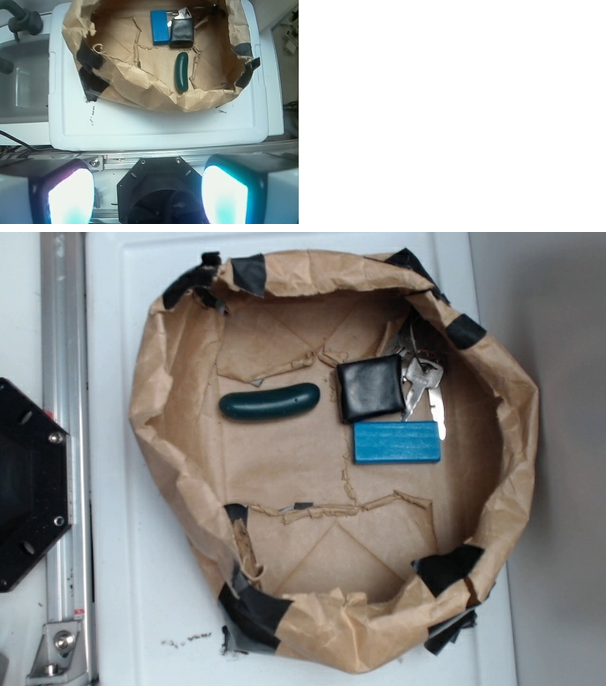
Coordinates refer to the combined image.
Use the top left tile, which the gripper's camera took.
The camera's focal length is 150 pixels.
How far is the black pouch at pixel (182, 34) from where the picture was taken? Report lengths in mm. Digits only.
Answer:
270
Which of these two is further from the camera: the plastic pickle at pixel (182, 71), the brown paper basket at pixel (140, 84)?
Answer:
plastic pickle
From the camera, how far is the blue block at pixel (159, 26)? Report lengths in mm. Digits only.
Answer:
281
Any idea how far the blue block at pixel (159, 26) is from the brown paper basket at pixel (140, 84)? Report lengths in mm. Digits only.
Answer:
161
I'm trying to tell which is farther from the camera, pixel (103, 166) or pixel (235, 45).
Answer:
pixel (103, 166)
